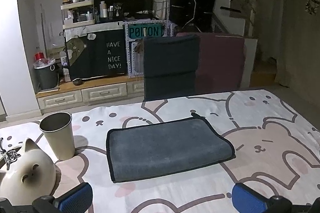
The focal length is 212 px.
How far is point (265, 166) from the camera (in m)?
0.499
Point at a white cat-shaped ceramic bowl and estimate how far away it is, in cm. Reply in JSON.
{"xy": [24, 175], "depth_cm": 34.6}
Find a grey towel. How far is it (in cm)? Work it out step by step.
Position in the image: (167, 148)
Endpoints: (107, 158), (222, 136)
Apparent span = √((222 − 107)² + (158 − 136)²) = 117 px
Actual span ≈ 30.8 cm
Depth = focal length × actual span / apparent span = 212 × 30.8 / 117 = 55.8 cm
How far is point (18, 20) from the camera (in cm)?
143.1
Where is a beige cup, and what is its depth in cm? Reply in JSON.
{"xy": [59, 136], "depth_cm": 45.3}
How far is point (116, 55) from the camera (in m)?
2.075
